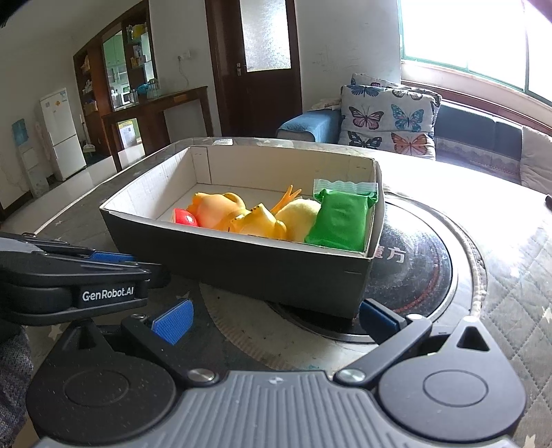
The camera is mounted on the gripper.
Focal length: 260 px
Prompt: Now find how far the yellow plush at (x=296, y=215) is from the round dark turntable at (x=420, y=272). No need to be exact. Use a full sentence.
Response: As the crow flies, the round dark turntable at (x=420, y=272) to the yellow plush at (x=296, y=215) is 14 cm.

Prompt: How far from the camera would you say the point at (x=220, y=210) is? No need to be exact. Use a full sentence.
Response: The range from the camera to the point at (x=220, y=210) is 26 cm.

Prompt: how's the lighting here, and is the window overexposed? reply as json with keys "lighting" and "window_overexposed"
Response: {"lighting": "bright daylight", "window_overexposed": true}

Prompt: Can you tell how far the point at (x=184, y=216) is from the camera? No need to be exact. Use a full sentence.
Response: Seen from the camera, the point at (x=184, y=216) lies at a depth of 24 cm.

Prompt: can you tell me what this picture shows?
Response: an open box of colorful toy-like items sits on a patterned surface in a bright room, with black gripper parts in front and a blue sofa behind.

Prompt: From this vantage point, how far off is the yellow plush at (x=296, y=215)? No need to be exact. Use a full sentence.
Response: The estimated depth of the yellow plush at (x=296, y=215) from the camera is 22 cm.

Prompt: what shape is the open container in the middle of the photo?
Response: it's rectangular.

